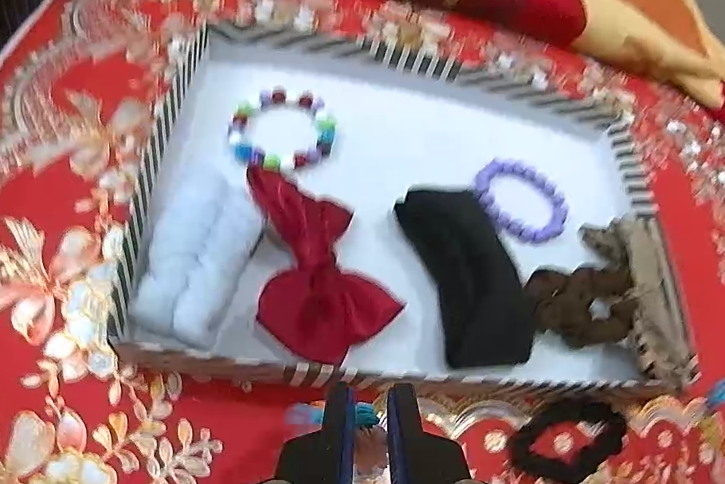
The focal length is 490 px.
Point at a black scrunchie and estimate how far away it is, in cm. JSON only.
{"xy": [574, 410], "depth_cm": 25.5}
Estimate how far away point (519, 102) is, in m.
0.349
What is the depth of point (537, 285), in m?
0.275
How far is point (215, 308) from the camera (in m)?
0.208
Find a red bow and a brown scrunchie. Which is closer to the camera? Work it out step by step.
Red bow: at (322, 309), depth ≈ 22.5 cm
Brown scrunchie: at (561, 298), depth ≈ 26.7 cm
Compare the depths: 22.5 < 26.7
Answer: red bow
